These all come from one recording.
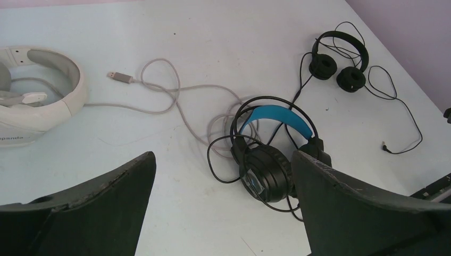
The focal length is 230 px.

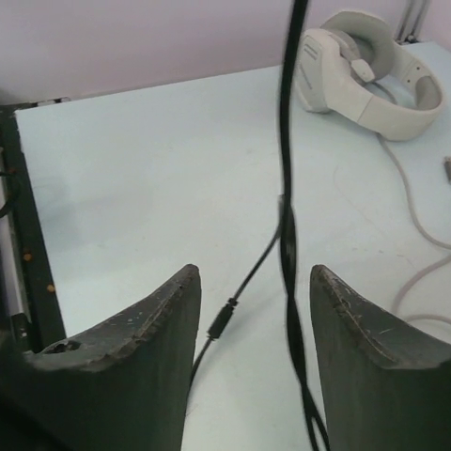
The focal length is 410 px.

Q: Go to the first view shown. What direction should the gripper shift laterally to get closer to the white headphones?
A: Left
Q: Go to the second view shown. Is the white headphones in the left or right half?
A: Right
